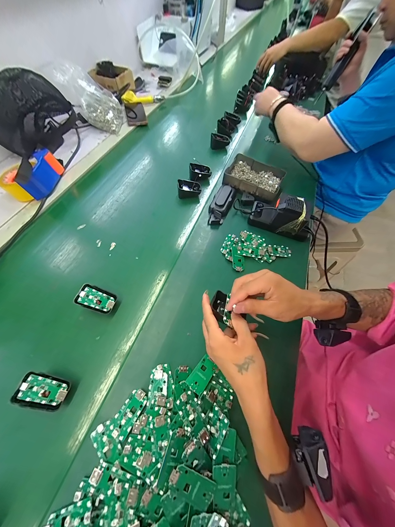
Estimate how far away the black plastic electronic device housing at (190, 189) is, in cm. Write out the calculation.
Opposite edges: (177, 189), (201, 189)
True size ≈ 6.9 cm
Apparent size = 201 - 177 = 24 px
Focal length ≈ 180 px
Distance = focal length * true size / apparent size = 180 * 6.9 / 24 = 51.8 cm
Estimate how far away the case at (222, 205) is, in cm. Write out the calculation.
Opposite edges: (230, 186), (210, 226)
True size ≈ 12.2 cm
Apparent size = sqrt((230 - 210)^2 + (226 - 186)^2) = 45 px
Distance = focal length * true size / apparent size = 180 * 12.2 / 45 = 48.8 cm
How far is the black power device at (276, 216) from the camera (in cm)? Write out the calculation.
Opposite edges: (253, 204), (310, 222)
True size ≈ 15.0 cm
Apparent size = sqrt((310 - 253)^2 + (222 - 204)^2) = 60 px
Distance = focal length * true size / apparent size = 180 * 15.0 / 60 = 45.0 cm
